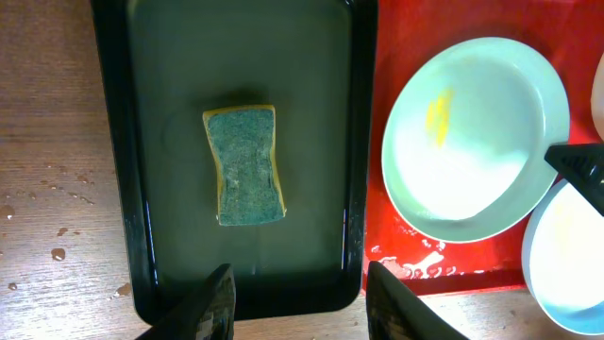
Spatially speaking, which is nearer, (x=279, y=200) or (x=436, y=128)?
(x=279, y=200)

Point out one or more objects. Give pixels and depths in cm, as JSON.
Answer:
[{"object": "yellow-and-green sponge", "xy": [243, 165], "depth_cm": 24.0}, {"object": "green tray", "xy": [142, 189], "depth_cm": 25.1}]

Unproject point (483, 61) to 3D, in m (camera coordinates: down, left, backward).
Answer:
(-0.098, -0.163, -0.275)

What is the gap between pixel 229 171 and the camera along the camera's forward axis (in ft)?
0.787

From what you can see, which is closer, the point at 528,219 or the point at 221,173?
the point at 221,173

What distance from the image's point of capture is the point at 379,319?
0.081 metres

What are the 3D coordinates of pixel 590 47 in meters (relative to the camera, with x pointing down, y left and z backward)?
(-0.119, -0.277, -0.293)

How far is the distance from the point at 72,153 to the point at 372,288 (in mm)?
264

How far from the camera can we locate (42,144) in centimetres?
24.0

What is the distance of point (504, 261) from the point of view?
0.336 m

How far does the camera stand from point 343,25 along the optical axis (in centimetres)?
25.2

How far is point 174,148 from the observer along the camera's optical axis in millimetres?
253

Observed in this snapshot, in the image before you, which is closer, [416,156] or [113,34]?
[113,34]

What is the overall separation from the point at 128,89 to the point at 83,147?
0.211 ft

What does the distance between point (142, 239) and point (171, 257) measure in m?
0.034

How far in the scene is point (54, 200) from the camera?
0.250 metres

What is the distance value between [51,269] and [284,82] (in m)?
0.257

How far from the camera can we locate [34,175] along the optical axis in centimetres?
24.4
